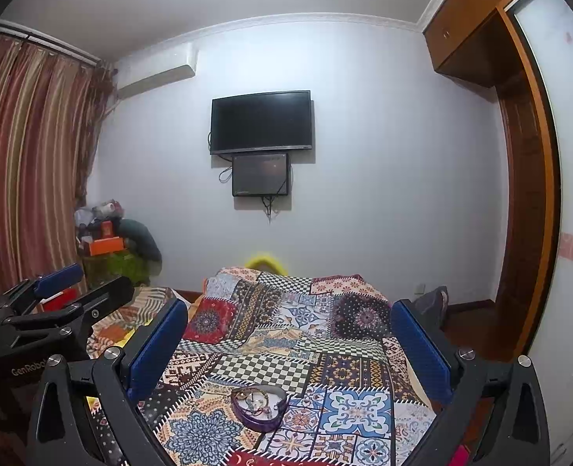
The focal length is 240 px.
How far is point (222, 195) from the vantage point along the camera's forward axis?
5.652ft

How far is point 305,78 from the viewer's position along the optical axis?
1.529m

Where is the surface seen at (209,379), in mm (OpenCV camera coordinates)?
(-167, 315, 432)

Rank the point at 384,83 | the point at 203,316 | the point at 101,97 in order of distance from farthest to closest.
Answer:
the point at 101,97
the point at 384,83
the point at 203,316

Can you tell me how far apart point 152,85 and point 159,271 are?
1.694m

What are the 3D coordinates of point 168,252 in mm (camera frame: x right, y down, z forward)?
(-980, 160, 1835)

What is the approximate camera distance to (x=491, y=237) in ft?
4.981

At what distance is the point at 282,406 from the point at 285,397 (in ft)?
0.063

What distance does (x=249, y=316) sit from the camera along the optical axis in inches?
32.83

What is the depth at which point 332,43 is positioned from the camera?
57.20 inches

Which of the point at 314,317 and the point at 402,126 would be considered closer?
the point at 314,317

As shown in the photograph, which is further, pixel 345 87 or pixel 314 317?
pixel 345 87

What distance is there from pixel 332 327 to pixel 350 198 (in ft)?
3.453

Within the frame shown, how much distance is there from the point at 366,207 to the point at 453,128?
1.020m

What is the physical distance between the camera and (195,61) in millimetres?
1566

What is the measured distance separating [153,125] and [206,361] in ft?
6.475

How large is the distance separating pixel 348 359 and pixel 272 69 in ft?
6.165

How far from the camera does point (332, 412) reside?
34.6 cm

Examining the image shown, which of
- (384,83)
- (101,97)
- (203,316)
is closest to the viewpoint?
(203,316)

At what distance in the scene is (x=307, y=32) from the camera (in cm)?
145.5

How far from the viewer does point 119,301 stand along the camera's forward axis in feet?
0.403

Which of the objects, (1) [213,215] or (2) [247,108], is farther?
(1) [213,215]

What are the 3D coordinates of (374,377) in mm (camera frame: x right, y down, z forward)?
(193, 315, 436)
